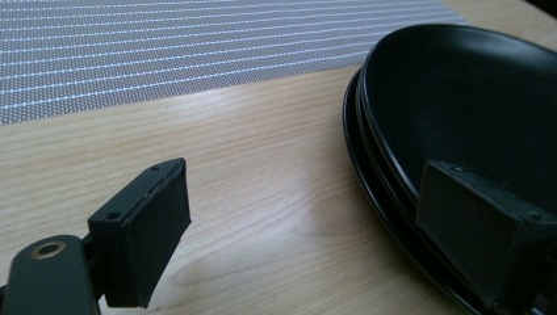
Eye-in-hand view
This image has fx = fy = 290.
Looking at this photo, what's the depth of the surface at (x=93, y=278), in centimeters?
6.1 cm.
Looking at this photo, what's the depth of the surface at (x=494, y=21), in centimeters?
35.0 cm.
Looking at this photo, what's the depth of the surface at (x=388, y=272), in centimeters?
13.8 cm.
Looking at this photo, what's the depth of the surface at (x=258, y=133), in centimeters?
17.6 cm.
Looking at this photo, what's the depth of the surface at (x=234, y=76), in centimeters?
20.3 cm.
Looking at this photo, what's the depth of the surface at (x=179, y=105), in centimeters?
17.8 cm.
